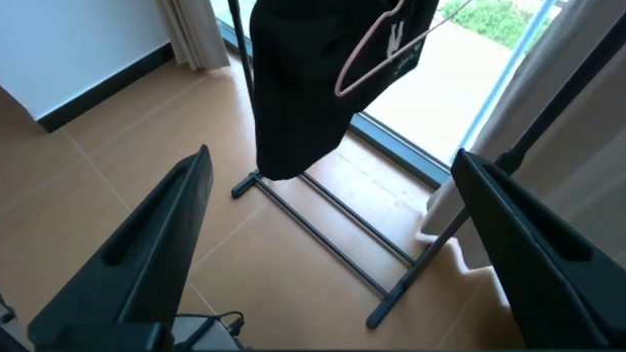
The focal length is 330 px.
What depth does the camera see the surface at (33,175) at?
4.7 feet
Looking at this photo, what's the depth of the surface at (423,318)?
3.7 feet
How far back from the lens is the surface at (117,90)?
5.6 feet
